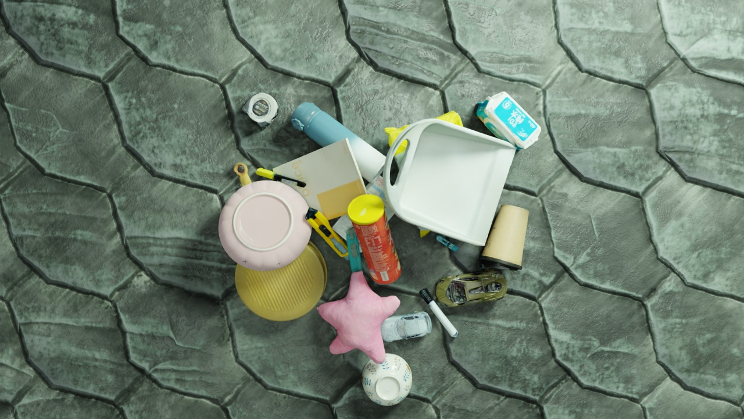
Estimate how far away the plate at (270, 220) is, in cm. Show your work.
Opposite edges: (218, 226), (311, 226)
Real size across the line of sight ≈ 19.0 cm
Apparent size = 311 - 218 = 93 px
Focal length ≈ 530 px
Depth = focal length · real size / apparent size = 530 · 19.0 / 93 = 108.3 cm
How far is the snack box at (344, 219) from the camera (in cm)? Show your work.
Opposite edges: (382, 178), (334, 231)
Real size across the line of sight ≈ 15.5 cm
Apparent size = √((382 - 334)² + (231 - 178)²) = 72 px
Depth = focal length · real size / apparent size = 530 · 15.5 / 72 = 114.1 cm
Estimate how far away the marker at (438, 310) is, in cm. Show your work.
Opposite edges: (421, 289), (456, 337)
Real size across the line of sight ≈ 13.0 cm
Apparent size = √((456 - 421)² + (337 - 289)²) = 59 px
Depth = focal length · real size / apparent size = 530 · 13.0 / 59 = 116.8 cm
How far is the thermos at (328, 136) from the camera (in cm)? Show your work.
Opposite edges: (295, 109), (379, 171)
Real size across the line of sight ≈ 21.9 cm
Apparent size = √((379 - 295)² + (171 - 109)²) = 104 px
Depth = focal length · real size / apparent size = 530 · 21.9 / 104 = 111.6 cm
